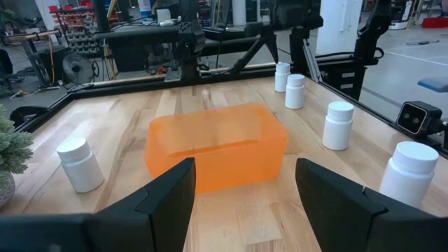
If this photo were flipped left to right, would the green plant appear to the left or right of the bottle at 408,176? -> Right.
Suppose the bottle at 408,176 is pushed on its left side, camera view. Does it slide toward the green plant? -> No.
